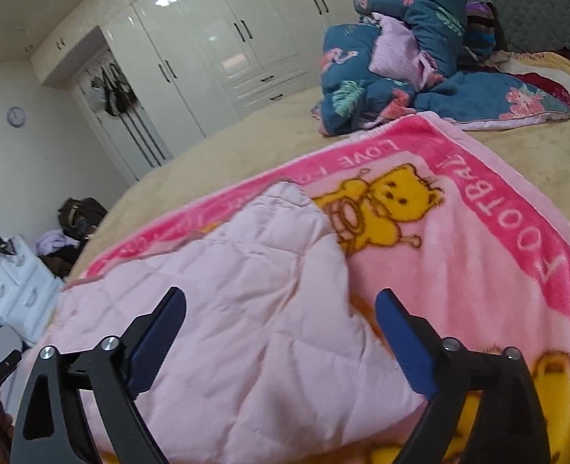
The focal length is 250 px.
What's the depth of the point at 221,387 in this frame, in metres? roughly 0.144 metres
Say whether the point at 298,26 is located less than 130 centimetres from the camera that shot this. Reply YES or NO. NO
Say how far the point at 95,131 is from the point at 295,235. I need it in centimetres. roughly 354.9 centimetres
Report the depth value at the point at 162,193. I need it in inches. roughly 36.8 inches
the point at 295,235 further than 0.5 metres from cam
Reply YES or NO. NO
